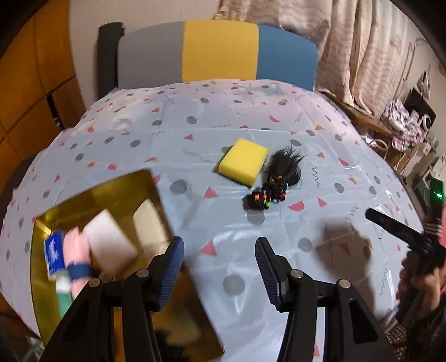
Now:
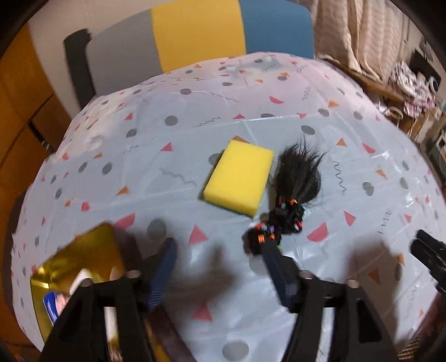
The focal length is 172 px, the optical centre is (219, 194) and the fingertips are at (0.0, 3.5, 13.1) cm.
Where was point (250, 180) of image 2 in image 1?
[251, 162]
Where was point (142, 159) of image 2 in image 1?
[167, 141]
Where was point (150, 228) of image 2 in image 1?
[173, 186]
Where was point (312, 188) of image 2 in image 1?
[293, 176]
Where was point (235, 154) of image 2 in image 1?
[242, 147]
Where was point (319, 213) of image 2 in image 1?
[298, 194]
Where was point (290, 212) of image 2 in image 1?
[277, 182]
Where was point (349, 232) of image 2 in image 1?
[321, 211]
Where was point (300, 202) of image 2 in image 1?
[284, 180]
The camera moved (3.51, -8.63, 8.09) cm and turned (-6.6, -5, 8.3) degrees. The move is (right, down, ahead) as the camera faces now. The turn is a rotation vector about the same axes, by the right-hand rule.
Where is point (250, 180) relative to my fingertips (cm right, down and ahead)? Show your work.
Same point in image 1: (251, 162)
Lens distortion: small
With the camera's turn undone = (251, 162) rotated by (6.6, 5, -8.3) degrees = (261, 134)
Disparity in y = 134 - 180 = -46 px
Pixels from centre = 134 - 194 = -60 px
Depth = (focal length × move down - pixels from centre × move ahead) / disparity = (172 × (-8.63) - (-60) × 8.09) / (-46) = (-1484.36 - (-485.4)) / (-46) = -998.96 / (-46) = 21.7 cm
Right of the camera = (x - centre x) × depth / focal length = (250 - 219) × 21.7 / 172 = 3.9 cm
Down from the camera = (y - centre y) × depth / focal length = (180 - 194) × 21.7 / 172 = -1.8 cm
From the fingertips = (right, down, depth) - fingertips = (3.9, -1.8, 21.7) - (0.0, 3.5, 13.1) = (3.9, -5.3, 8.6) cm
Between the fingers? no
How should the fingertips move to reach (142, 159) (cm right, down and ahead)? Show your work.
Same point in image 1: (167, 141)
Lens distortion: small
With the camera's turn undone = (167, 141) rotated by (6.6, 5, -8.3) degrees = (173, 127)
Disparity in y = 127 - 159 = -32 px
Pixels from centre = 127 - 194 = -67 px
Depth = (focal length × move down - pixels from centre × move ahead) / disparity = (172 × (-8.63) - (-67) × 8.09) / (-32) = (-1484.36 - (-542.03)) / (-32) = -942.33 / (-32) = 29.4 cm
Right of the camera ≈ -14.4 cm
Down from the camera ≈ -6.6 cm
From the fingertips = (right, down, depth) - fingertips = (-14.4, -6.6, 29.4) - (0.0, 3.5, 13.1) = (-14.4, -10.1, 16.3) cm
Between the fingers? no
